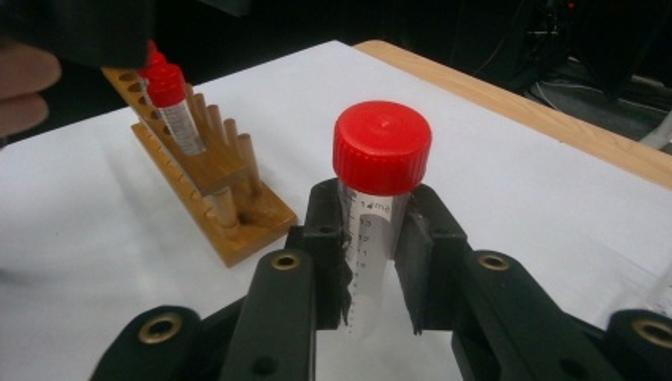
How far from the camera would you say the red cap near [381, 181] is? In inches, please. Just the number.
2.4
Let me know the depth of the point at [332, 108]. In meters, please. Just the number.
0.436
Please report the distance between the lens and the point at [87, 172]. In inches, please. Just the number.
14.2
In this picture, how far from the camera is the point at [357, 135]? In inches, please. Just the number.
2.4
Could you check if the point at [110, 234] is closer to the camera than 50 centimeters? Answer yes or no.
Yes.
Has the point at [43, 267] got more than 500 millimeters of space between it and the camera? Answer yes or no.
No.
